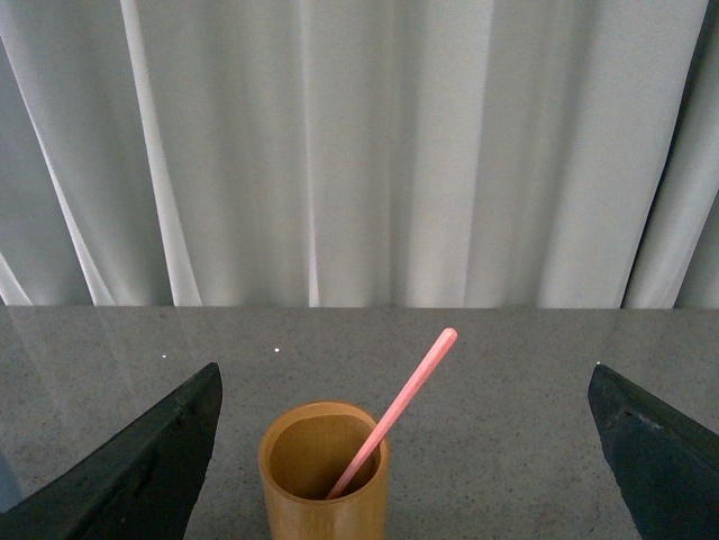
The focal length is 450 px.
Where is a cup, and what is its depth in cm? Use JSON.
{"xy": [308, 447], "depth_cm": 31.6}
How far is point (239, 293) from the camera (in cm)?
68.3
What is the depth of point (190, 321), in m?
0.643
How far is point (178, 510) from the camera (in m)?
0.081
